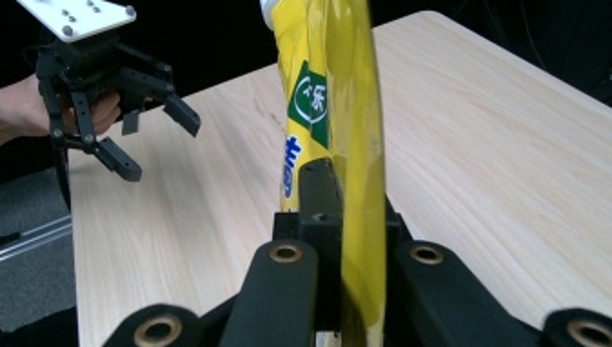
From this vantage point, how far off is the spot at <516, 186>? 15.7 in
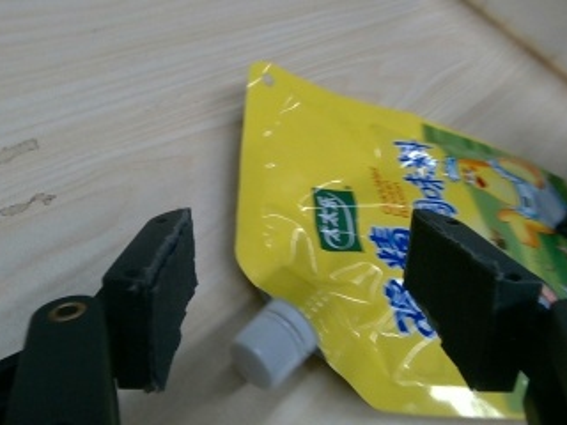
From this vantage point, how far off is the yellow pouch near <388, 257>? 6.3 in
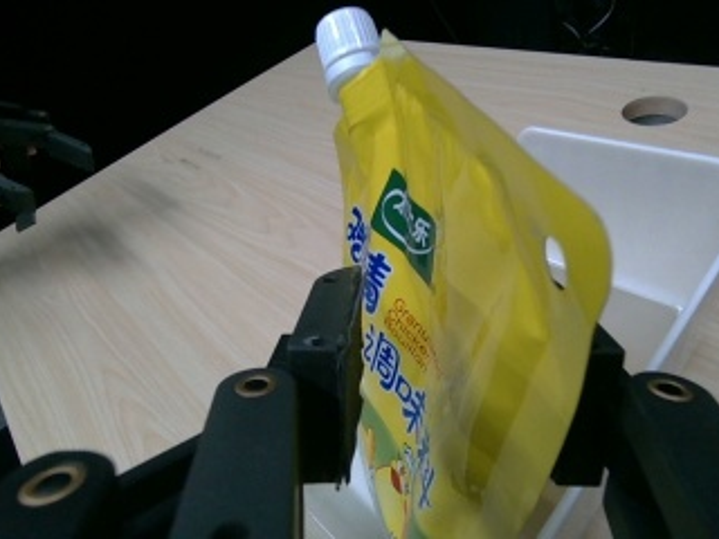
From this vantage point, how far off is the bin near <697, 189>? 8.5 in
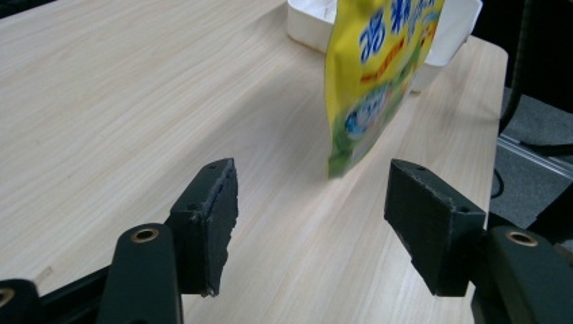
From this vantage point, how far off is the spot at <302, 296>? 8.8 in
